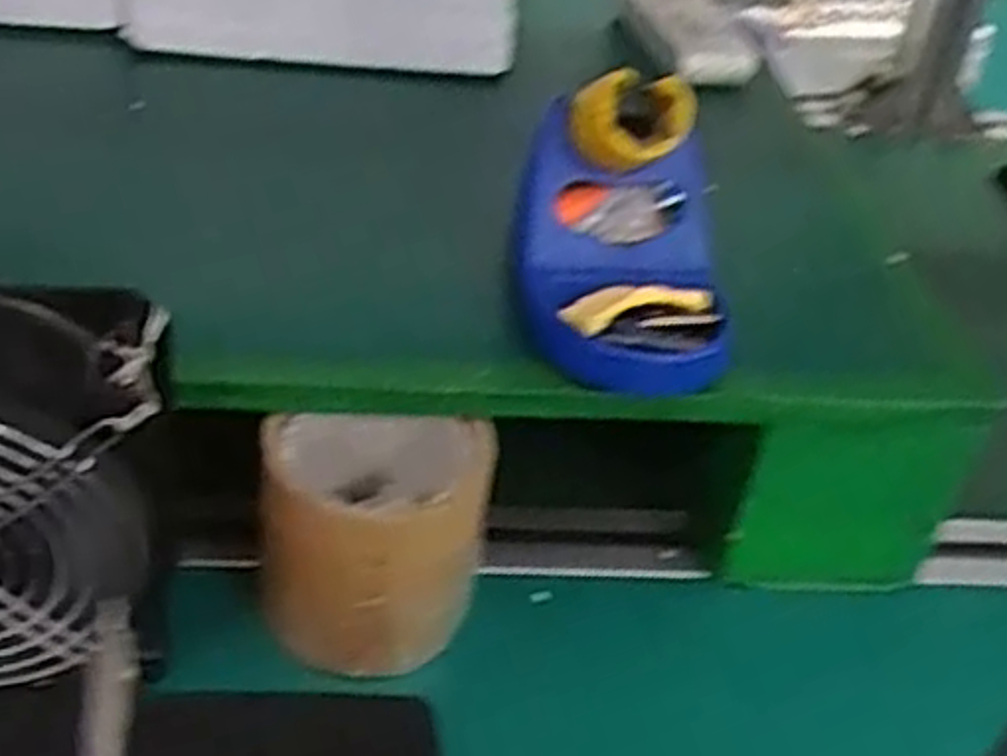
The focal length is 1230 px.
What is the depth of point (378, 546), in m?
0.444
